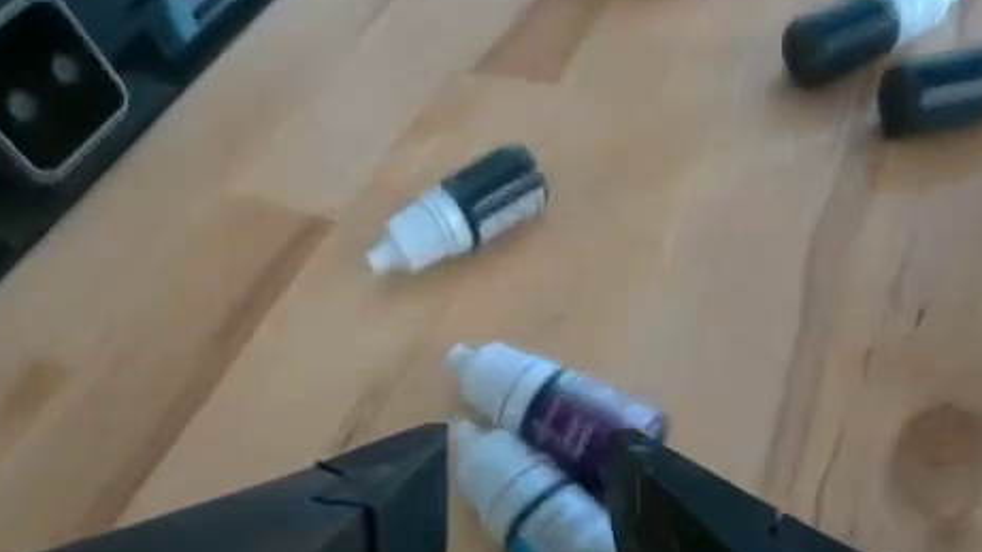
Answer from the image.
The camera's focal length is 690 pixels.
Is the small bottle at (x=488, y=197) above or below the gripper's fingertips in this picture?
Above.

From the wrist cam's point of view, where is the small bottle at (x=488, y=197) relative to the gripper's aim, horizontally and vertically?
0.6 cm left, 2.8 cm up.

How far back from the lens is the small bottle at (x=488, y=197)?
17.3 cm.

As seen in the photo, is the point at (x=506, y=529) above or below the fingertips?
Below.

